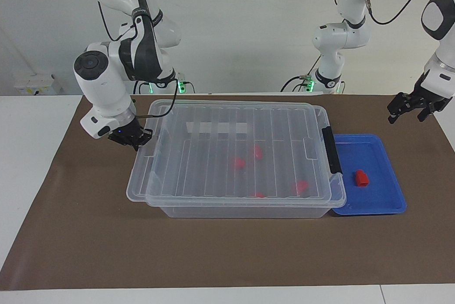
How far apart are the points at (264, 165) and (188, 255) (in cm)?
36.8
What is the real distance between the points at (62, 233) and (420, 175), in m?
1.279
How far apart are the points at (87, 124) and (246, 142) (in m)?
0.447
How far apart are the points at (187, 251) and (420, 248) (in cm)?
74.3
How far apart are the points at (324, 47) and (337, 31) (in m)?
0.078
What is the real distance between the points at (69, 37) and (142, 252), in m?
1.478
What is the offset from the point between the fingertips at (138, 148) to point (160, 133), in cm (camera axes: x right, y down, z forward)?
6.3, -5.0, 2.6
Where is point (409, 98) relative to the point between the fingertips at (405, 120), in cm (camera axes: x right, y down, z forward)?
-3.8, -4.6, -8.4
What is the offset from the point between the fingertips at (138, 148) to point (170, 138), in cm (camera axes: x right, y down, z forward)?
9.8, -3.3, 1.9
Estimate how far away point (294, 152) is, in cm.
85.6
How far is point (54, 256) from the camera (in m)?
0.822
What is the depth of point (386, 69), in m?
1.940
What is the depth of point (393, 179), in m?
0.976
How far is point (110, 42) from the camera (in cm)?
63.4
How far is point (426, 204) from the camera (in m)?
0.950
